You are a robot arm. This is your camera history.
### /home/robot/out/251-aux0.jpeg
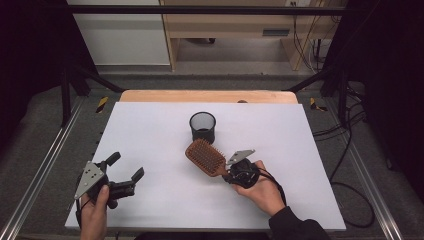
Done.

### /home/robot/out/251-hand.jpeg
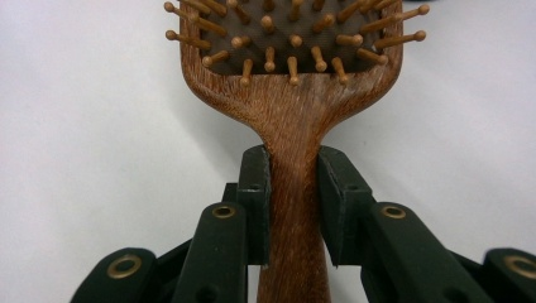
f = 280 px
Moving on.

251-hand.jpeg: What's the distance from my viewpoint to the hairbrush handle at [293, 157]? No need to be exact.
Around 8cm.
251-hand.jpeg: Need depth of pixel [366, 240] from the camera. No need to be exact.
It's roughly 6cm from the lens.
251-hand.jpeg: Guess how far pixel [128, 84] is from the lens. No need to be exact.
15cm from the camera.
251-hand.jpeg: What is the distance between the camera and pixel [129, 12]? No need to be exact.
It's roughly 17cm from the lens.
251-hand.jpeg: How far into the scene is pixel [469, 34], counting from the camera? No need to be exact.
Pixel [469, 34] sits about 16cm away.
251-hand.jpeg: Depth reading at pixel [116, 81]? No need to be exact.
I'd say 15cm.
